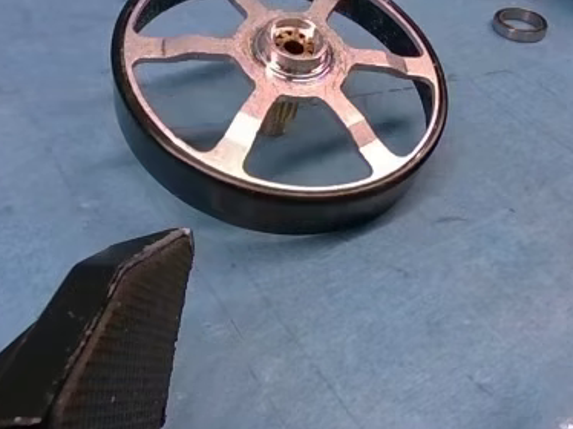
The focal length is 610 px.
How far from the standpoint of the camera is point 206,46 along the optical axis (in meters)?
0.147

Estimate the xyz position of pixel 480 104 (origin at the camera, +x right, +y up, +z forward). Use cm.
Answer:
(6.1, 3.4, 18.5)

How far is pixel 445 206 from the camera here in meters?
0.153

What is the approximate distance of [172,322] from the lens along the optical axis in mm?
99

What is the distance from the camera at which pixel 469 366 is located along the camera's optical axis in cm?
12.0

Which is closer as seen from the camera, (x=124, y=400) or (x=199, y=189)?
(x=124, y=400)

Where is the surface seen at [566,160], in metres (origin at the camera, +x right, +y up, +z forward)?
(0.080, 0.015, 0.166)

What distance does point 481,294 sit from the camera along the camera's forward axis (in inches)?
5.23

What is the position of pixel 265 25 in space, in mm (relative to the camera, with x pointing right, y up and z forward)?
(-5, 47, 151)

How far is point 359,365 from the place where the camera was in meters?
0.120

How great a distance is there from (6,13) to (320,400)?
18.1 centimetres

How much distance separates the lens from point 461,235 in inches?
5.76

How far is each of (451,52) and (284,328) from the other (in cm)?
12.8

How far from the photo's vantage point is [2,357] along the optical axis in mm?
69

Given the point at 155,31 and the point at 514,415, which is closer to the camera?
the point at 514,415

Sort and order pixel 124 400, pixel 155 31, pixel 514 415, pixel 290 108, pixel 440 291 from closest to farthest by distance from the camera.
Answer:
1. pixel 124 400
2. pixel 514 415
3. pixel 440 291
4. pixel 290 108
5. pixel 155 31

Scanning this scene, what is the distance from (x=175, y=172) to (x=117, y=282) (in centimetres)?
6.1

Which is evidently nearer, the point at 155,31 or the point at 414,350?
the point at 414,350

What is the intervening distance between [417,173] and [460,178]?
0.064ft

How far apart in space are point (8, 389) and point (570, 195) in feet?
0.461

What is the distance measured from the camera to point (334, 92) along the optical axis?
14.7cm

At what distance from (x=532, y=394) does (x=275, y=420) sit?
50mm

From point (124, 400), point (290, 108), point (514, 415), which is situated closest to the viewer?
point (124, 400)
